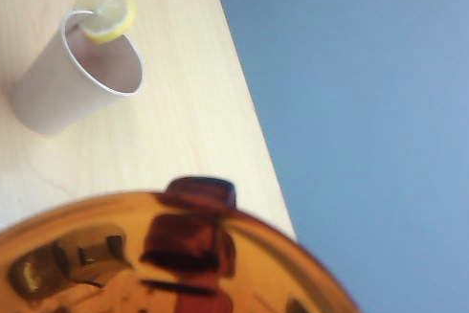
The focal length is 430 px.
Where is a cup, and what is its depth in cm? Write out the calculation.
Location: (77, 77)
Endpoints: (39, 55), (108, 103)
Size in pixels = √((108 - 39)² + (103 - 55)²) = 84 px
True size ≈ 6.3 cm
Distance from the camera = focal length × true size / size in pixels = 430 × 6.3 / 84 = 32.2 cm
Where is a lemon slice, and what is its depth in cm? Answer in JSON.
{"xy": [111, 4], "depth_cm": 34.5}
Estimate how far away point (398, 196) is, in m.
1.591
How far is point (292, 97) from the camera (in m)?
1.957
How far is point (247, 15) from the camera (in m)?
2.220
